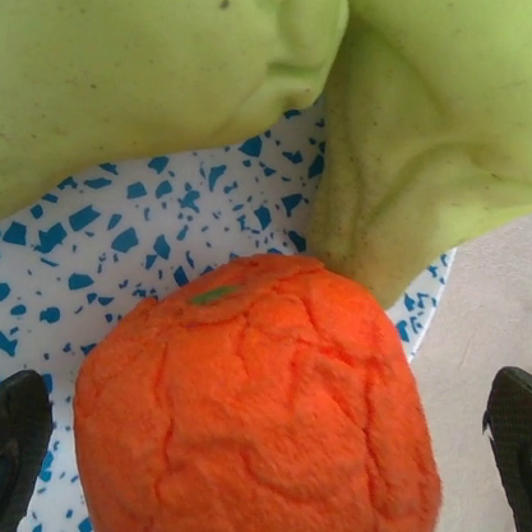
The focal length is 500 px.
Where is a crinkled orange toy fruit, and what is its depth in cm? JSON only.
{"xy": [248, 431], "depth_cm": 6.1}
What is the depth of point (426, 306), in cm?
13.7
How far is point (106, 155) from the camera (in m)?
0.068
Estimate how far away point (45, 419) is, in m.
0.095
